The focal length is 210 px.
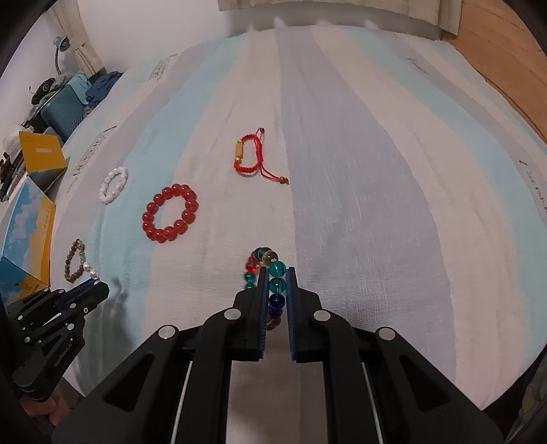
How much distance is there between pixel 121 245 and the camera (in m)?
0.204

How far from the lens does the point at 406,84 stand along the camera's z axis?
0.360 m

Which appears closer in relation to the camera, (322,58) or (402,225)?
(402,225)

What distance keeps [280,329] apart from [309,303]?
8.1 cm

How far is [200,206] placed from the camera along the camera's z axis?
216 mm

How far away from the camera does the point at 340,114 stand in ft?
0.929

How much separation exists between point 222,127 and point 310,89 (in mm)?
192

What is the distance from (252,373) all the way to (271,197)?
0.534 ft

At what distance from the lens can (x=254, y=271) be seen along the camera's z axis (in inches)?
6.73

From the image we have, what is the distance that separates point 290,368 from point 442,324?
13.8 cm

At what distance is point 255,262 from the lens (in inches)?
6.85

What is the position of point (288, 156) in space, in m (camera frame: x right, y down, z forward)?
(0.011, -0.078, 0.239)

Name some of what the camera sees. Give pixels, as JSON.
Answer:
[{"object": "multicoloured glass bracelet", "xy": [275, 273]}]

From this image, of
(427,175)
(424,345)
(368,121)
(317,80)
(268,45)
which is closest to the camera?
(424,345)

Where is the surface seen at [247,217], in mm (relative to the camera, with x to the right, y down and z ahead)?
(-31, -5, 203)

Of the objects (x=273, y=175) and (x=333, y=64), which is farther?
(x=333, y=64)

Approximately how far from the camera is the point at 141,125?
0.373m

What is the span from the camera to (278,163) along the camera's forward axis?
23.4 cm
